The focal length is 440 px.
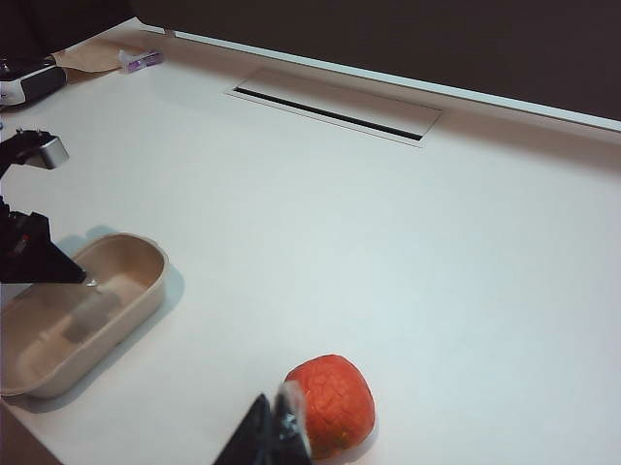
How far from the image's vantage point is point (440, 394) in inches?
15.09

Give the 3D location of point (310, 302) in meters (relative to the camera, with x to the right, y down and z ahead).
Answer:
(-0.006, 0.076, 0.465)

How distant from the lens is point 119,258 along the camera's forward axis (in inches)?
19.74

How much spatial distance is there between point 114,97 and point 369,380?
0.735 metres

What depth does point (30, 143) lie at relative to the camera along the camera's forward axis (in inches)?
15.15

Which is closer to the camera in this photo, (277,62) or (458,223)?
(458,223)

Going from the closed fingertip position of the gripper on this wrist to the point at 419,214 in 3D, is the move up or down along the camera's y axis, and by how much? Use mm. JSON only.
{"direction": "up", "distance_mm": 58}

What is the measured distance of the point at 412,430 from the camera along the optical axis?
364 millimetres

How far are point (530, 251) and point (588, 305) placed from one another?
0.081 m

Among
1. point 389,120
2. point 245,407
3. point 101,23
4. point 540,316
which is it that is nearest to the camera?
point 245,407

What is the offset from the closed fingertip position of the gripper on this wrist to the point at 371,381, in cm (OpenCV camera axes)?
(5.8, 9.8, 30.1)

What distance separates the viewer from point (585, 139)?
62.3cm

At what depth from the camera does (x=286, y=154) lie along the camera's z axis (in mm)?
664

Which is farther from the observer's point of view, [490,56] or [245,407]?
[490,56]

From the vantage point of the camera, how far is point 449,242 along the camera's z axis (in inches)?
20.01

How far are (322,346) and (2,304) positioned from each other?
0.366 metres

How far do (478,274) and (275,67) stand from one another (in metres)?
0.609

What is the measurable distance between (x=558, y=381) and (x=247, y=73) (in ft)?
2.443

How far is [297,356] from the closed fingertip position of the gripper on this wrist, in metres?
0.335

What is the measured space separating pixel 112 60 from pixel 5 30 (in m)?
0.272

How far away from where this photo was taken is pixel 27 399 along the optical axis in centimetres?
41.2

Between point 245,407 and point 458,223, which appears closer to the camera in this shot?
point 245,407

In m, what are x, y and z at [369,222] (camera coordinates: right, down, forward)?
(0.066, -0.011, 0.543)

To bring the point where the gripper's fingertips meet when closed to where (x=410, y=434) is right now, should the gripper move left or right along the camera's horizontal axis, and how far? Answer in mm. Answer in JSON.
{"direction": "right", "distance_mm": 86}

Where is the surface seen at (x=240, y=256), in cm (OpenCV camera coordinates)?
(-9.0, 3.0, 52.1)

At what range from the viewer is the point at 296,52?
2.769 ft

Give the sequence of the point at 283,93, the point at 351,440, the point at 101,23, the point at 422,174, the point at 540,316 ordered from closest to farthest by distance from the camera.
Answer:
the point at 351,440 → the point at 540,316 → the point at 422,174 → the point at 283,93 → the point at 101,23
